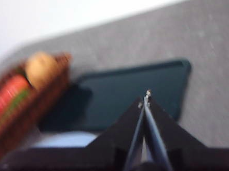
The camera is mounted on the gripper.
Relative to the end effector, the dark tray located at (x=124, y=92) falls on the left.
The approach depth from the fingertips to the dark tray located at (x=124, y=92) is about 0.255 m.
